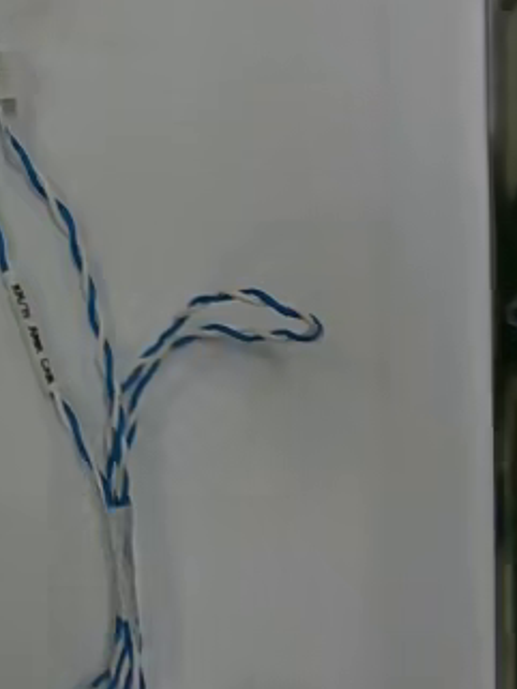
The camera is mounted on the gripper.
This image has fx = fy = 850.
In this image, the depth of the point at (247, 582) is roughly 159 millimeters.
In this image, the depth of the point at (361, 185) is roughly 158 millimeters.
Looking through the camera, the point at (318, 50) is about 156 millimeters away.
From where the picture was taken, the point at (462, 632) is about 163 millimeters away.
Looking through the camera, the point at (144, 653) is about 158 millimeters away.
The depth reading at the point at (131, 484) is 157 millimeters.
